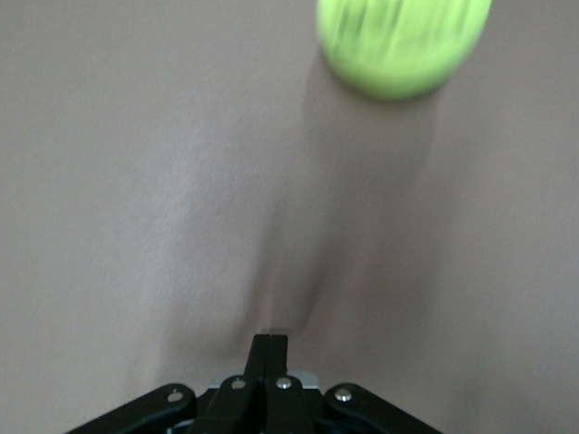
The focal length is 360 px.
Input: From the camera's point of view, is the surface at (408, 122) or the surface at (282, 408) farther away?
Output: My answer is the surface at (408, 122).
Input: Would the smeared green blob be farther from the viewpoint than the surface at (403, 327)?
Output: No.
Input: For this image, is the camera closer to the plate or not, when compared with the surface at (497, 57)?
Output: There isn't a plate in this view.
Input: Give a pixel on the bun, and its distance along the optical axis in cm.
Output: I can't find the bun in this picture.
